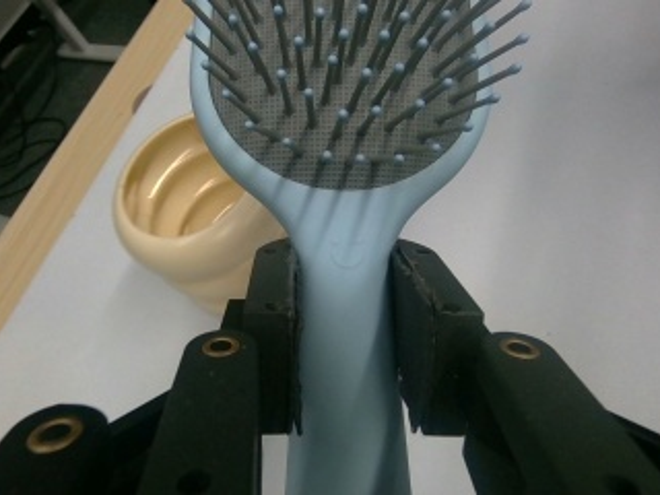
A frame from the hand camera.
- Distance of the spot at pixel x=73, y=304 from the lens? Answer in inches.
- 13.0 inches
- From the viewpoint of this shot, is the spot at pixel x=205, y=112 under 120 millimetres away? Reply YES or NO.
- YES
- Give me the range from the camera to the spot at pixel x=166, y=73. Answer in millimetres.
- 428 millimetres
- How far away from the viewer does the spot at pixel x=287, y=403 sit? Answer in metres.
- 0.076 metres
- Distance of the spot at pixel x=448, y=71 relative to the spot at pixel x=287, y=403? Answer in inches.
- 2.9 inches
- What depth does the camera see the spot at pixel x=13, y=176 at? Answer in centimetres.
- 146.5 centimetres
